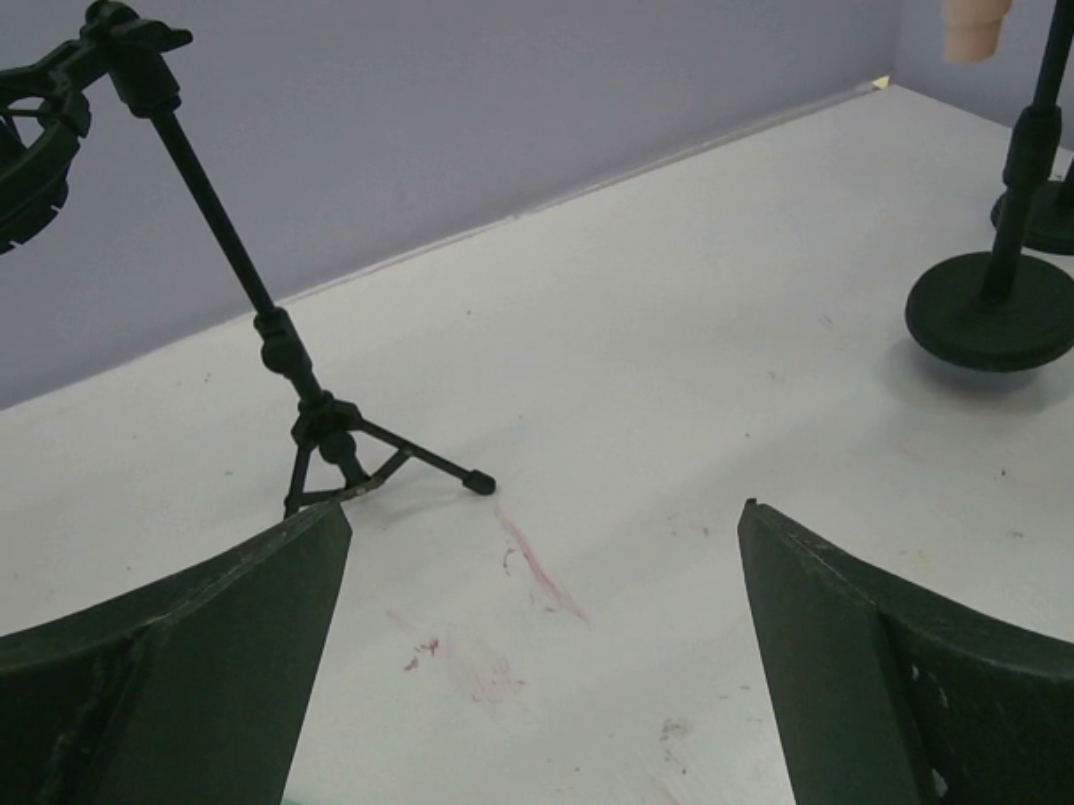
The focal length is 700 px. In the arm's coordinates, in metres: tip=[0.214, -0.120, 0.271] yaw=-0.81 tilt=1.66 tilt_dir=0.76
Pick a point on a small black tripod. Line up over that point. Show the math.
Small black tripod: pixel (119, 45)
Spot straight below the gripper: below the picture
Offset right in the picture ≈ -0.163 m
Offset up in the picture ≈ 0.198 m
Picture right, in the arm's axes = (cos(yaw), sin(yaw)) = (cos(-0.81), sin(-0.81)) = (0.689, -0.724)
Picture up, in the arm's axes = (-sin(yaw), cos(yaw)) = (0.724, 0.689)
Move = offset right · picture right + offset up · picture up = -0.163 · (0.689, -0.724) + 0.198 · (0.724, 0.689) = (0.031, 0.254) m
Target = tip + move = (0.214, -0.120) + (0.031, 0.254) = (0.245, 0.134) m
Length of the move = √(0.031² + 0.254²) = 0.256 m
Lined up already (within 0.02 m)? 0.256 ≥ 0.02, so no
